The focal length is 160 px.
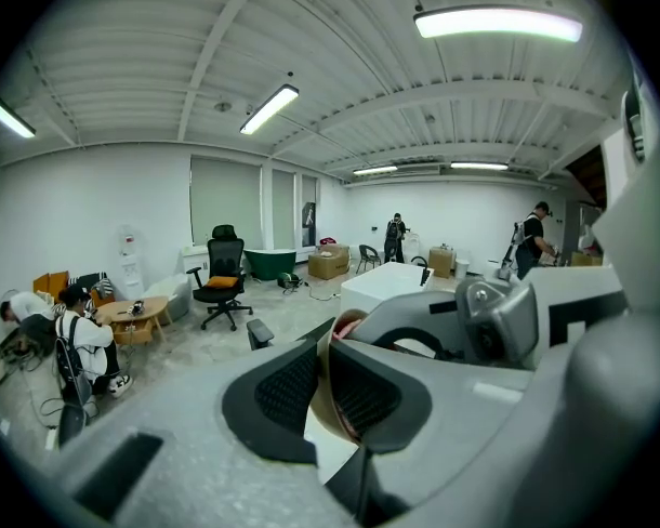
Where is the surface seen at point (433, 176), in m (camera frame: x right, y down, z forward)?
(2.716, -2.250, 3.558)

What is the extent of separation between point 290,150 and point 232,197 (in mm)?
1794

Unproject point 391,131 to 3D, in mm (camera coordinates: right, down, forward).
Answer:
(1124, -2379, 2351)

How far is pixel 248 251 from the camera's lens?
2981 mm

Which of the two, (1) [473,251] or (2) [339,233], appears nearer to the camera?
(1) [473,251]

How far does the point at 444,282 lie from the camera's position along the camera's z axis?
3.234 meters

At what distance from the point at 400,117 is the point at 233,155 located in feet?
10.611

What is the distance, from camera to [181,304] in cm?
165.9

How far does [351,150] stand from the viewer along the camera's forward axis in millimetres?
3360

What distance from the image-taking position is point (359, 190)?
5.205 m

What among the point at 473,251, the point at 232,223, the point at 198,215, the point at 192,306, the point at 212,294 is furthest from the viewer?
the point at 473,251

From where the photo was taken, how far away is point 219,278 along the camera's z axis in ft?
5.682

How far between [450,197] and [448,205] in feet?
0.699

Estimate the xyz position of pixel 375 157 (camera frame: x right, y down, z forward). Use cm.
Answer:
(110.4, -250.9, 336.9)

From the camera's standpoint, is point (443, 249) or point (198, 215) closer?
point (198, 215)

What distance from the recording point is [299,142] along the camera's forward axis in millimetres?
2660

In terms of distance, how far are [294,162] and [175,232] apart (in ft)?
10.147

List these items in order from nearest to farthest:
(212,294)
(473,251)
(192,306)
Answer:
(212,294)
(192,306)
(473,251)

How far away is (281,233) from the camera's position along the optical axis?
13.325 feet

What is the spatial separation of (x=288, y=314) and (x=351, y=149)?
3694 mm

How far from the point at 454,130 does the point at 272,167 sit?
3.853 m

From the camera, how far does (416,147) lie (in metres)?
2.715

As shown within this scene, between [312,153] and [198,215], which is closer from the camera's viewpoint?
[198,215]
